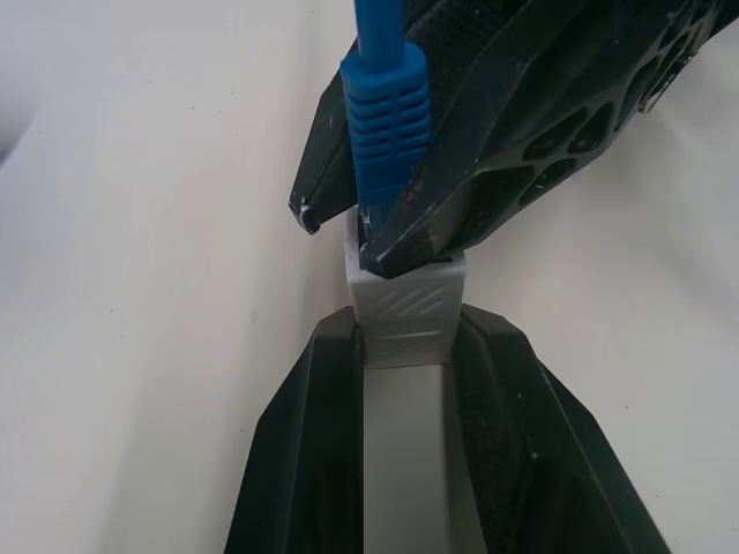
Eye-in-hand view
1. Check whether the distance from the camera to pixel (426, 368) exceeds 6 centimeters. Return a boolean.
True
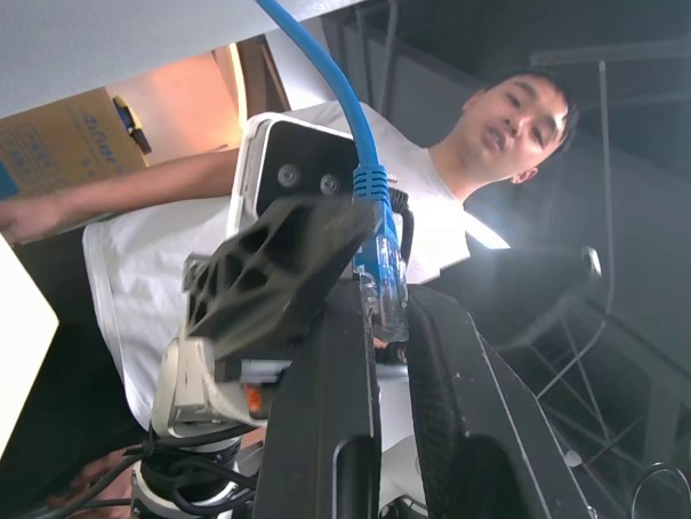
2. Check whether the distance from the camera to pixel (424, 309) exceeds 10 centimeters. Return a boolean.
False
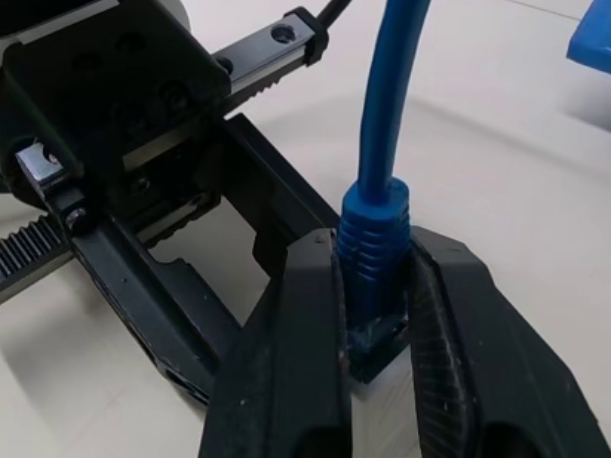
3. Check whether the distance from the camera to pixel (189, 117) exceeds 6 centimeters. Return a boolean.
True
